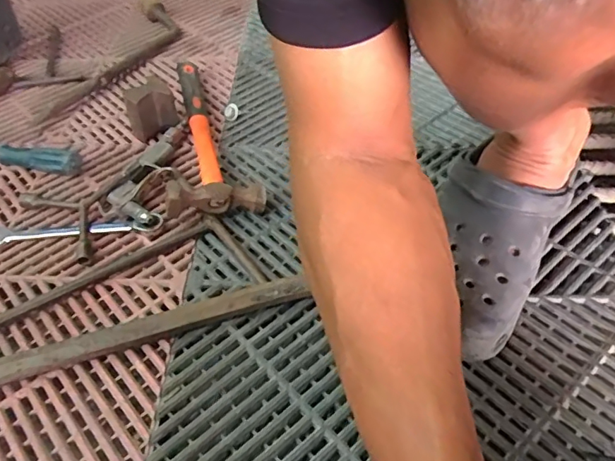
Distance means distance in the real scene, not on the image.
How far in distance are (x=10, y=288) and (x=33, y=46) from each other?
48.8 centimetres

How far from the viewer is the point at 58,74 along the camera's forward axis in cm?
70.7

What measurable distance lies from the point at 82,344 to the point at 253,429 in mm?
153

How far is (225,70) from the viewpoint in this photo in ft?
2.390

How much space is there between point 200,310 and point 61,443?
0.466 ft

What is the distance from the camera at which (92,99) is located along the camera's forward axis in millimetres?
668

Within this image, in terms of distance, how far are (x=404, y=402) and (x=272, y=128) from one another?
0.442 meters

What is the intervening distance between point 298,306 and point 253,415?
4.02 inches

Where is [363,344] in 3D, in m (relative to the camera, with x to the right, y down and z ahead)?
(0.028, 0.057, 0.262)

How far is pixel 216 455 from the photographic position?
1.207 ft

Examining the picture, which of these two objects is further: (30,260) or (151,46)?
(151,46)

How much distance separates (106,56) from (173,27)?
109 millimetres

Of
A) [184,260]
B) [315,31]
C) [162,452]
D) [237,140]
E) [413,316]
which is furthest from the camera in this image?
[237,140]

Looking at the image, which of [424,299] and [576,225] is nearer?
[424,299]

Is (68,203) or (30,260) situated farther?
(68,203)

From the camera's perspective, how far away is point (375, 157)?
0.293 metres

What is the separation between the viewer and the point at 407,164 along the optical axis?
300 millimetres

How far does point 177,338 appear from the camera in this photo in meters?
0.430

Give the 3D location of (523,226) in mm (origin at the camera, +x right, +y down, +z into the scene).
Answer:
(172, -2, 433)

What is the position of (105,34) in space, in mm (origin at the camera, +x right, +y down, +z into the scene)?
(-324, -313, 811)

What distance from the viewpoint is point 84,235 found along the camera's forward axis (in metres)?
0.494

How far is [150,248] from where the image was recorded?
0.489 meters

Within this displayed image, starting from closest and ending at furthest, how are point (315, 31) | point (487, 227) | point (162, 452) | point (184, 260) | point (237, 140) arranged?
point (315, 31) < point (162, 452) < point (487, 227) < point (184, 260) < point (237, 140)
